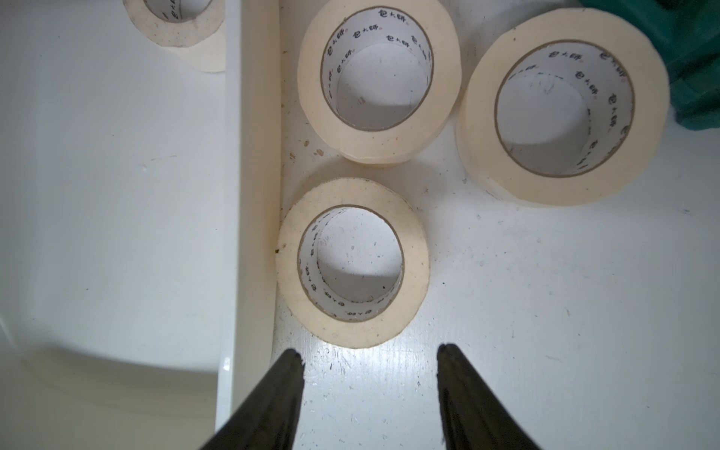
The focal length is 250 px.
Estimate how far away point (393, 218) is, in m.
0.180
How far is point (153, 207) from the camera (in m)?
0.245
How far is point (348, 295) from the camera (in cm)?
22.3
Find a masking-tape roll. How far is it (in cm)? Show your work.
Position in the image: (351, 324)
Edge pixels: (276, 263), (429, 263)
Size in pixels = 429 − 276 = 153 px
Physical size ≈ 11.4 cm
Distance = focal length × physical size / size in pixels = 250 × 11.4 / 153 = 18.6 cm
